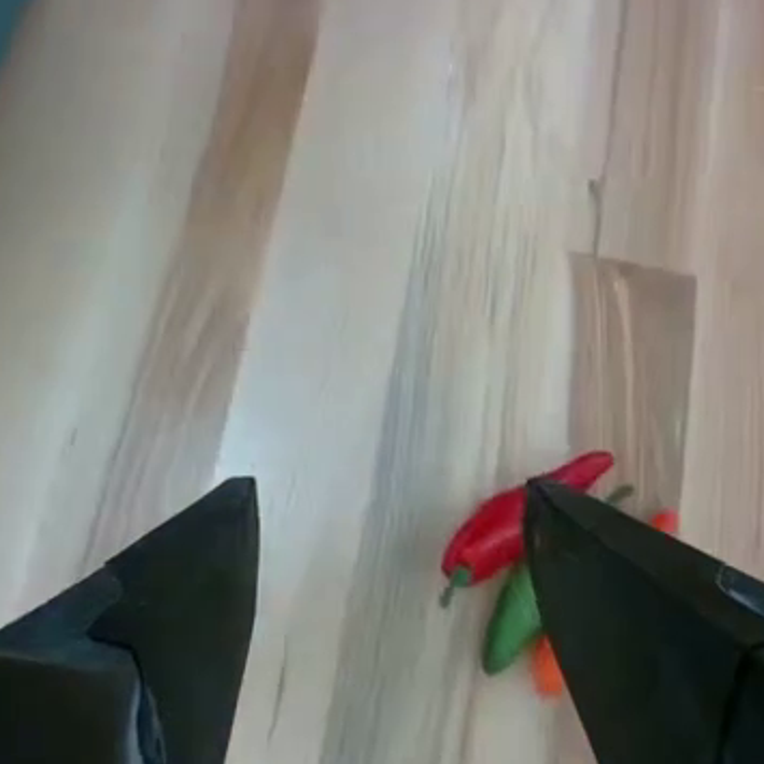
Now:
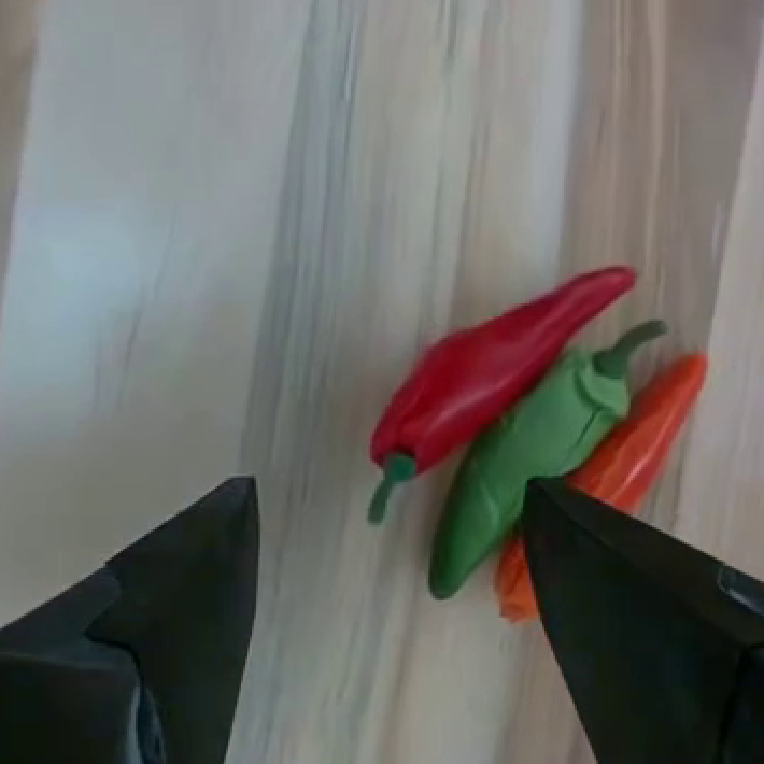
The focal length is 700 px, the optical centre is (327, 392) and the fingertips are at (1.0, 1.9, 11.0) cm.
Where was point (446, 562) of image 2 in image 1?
[494, 646]
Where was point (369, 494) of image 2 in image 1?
[439, 592]
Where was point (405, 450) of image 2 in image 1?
[464, 564]
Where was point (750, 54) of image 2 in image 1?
[688, 320]
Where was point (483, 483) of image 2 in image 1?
[520, 595]
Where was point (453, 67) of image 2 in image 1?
[493, 330]
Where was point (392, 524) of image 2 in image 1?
[457, 620]
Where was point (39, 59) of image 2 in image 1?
[250, 324]
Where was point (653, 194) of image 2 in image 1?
[629, 405]
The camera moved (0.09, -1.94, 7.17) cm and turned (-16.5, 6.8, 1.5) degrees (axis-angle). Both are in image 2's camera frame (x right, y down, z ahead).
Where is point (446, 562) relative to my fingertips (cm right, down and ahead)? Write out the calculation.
Same point in image 1: (494, 646)
Lens distortion: small
Without the rotation = (494, 646) rotated by (16.5, -6.8, -1.5) degrees = (404, 428)
Parallax in y = 428 - 562 = -134 px
Pixels from centre = 428 - 392 = 36 px
Depth = (focal length * move down - pixels from centre * move ahead) / parallax = (700 * (-1.94) - 36 * 7.17) / (-134) = (-1358 - 258.12) / (-134) = -1616.12 / (-134) = 12.1 cm
Right of the camera = (x - centre x) * depth / focal length = (446 - 327) * 12.1 / 700 = 2.1 cm
Down from the camera = (y - centre y) * depth / focal length = (562 - 392) * 12.1 / 700 = 2.9 cm
From the fingertips = (right, down, depth) - fingertips = (2.1, 2.9, 12.1) - (1.0, 1.9, 11.0) = (1.1, 1.0, 1.1) cm
Between the fingers? maybe
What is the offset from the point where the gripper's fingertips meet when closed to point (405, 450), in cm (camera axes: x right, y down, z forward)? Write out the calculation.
Same point in image 1: (464, 564)
Lens distortion: small
Without the rotation = (464, 564) rotated by (16.5, -6.8, -1.5) degrees = (378, 355)
Parallax in y = 355 - 450 = -95 px
Pixels from centre = 355 - 392 = -37 px
Depth = (focal length * move down - pixels from centre * move ahead) / parallax = (700 * (-1.94) - (-37) * 7.17) / (-95) = (-1358 - (-265.29)) / (-95) = -1092.71 / (-95) = 11.5 cm
Right of the camera = (x - centre x) * depth / focal length = (405 - 327) * 11.5 / 700 = 1.3 cm
Down from the camera = (y - centre y) * depth / focal length = (450 - 392) * 11.5 / 700 = 1.0 cm
From the fingertips = (right, down, depth) - fingertips = (1.3, 1.0, 11.5) - (1.0, 1.9, 11.0) = (0.3, -0.9, 0.5) cm
Between the fingers? maybe
